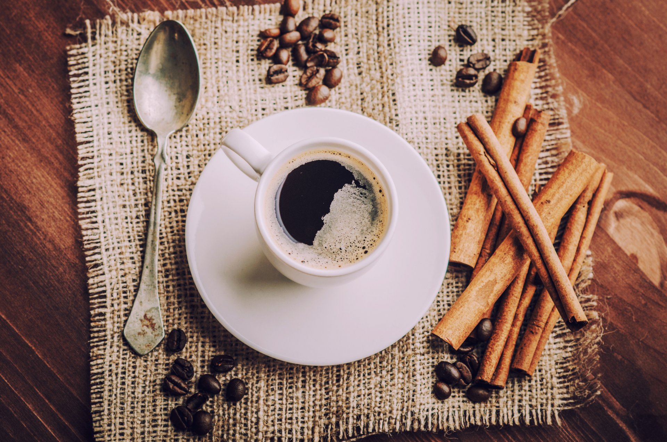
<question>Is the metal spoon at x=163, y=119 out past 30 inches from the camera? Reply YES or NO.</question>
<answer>NO</answer>
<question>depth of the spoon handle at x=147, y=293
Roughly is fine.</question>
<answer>About 11 inches.</answer>
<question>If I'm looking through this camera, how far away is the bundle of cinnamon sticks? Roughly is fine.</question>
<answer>Estimated at 10 inches.</answer>
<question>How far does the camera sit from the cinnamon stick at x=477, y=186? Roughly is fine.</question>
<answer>Approximately 11 inches.</answer>
